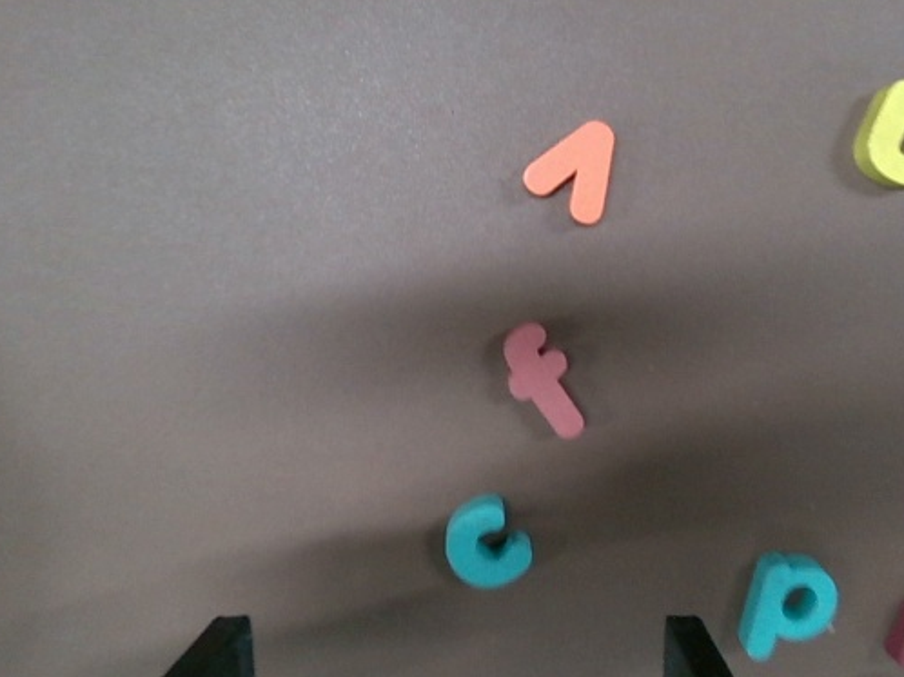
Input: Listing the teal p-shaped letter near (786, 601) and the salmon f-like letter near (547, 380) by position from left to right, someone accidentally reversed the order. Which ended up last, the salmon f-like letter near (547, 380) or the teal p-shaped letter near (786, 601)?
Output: the salmon f-like letter
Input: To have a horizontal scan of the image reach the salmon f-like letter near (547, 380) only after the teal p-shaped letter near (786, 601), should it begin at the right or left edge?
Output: right
